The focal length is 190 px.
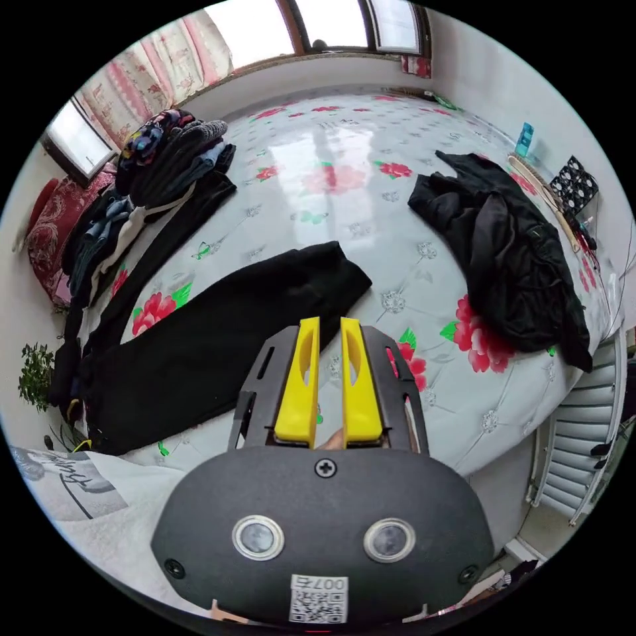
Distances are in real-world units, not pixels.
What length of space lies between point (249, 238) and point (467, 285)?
455mm

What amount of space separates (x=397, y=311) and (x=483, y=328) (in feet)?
0.569

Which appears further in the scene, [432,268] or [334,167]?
[334,167]

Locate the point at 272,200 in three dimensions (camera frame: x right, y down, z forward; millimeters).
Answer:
(-117, -319, 405)

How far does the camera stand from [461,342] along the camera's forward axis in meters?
0.259

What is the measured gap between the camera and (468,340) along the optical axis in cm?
25.7

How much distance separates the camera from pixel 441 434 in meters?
0.226

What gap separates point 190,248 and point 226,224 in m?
0.121

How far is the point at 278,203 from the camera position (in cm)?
39.8

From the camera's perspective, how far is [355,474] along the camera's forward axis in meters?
0.043

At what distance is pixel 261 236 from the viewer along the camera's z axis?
1.226ft

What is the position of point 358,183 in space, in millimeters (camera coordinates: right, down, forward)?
(100, -359, 383)

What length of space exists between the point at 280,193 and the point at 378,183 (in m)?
0.252

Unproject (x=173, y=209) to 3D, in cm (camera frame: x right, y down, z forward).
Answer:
(-57.4, -45.9, 51.6)

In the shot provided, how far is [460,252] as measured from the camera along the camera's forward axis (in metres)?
0.272

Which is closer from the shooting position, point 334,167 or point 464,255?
point 464,255

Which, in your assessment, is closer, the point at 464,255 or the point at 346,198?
the point at 464,255

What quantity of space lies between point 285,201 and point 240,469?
1.634 feet

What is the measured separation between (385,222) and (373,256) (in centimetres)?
9.4

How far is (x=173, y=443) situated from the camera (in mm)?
279

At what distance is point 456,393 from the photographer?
0.239 m
